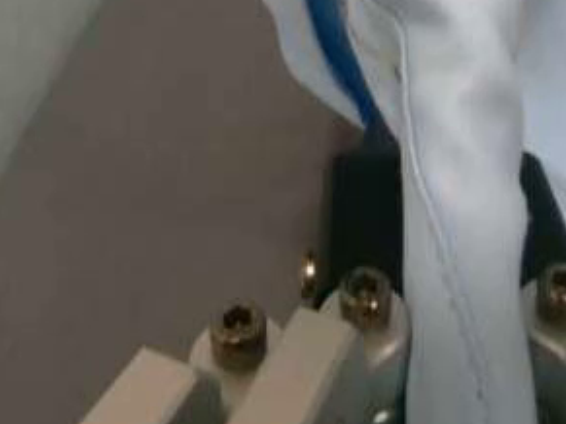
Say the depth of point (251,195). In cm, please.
The camera is 49.4cm from point (251,195).
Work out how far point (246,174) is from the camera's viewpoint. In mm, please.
Roughly 502mm.
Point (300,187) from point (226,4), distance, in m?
Around 0.162m, point to point.
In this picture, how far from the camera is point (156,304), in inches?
Looks like 18.8in.
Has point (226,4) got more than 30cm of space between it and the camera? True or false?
true
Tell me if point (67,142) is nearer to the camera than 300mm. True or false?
false
